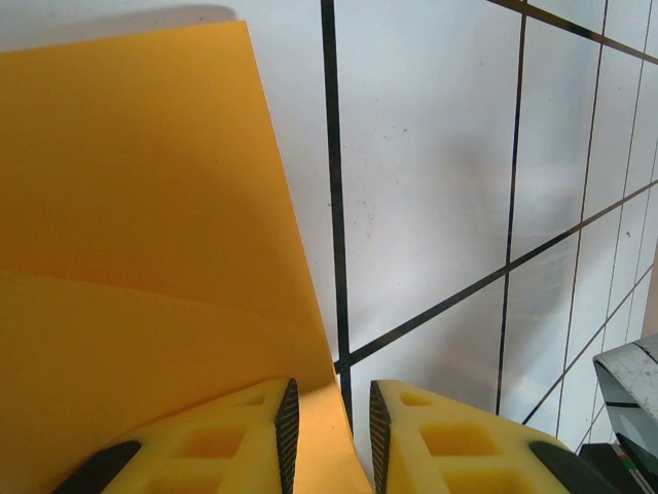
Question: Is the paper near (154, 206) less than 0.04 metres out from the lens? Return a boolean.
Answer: False

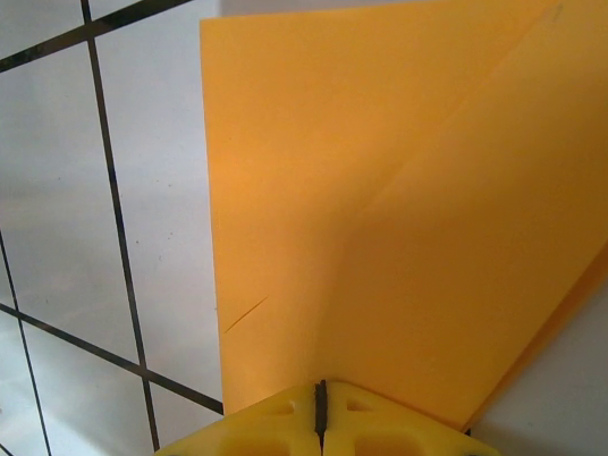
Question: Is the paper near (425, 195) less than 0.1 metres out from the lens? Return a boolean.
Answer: True

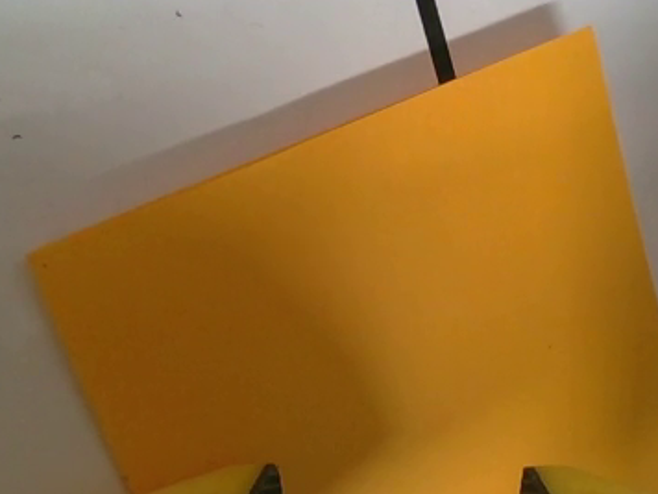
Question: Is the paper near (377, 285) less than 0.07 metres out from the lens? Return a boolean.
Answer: False

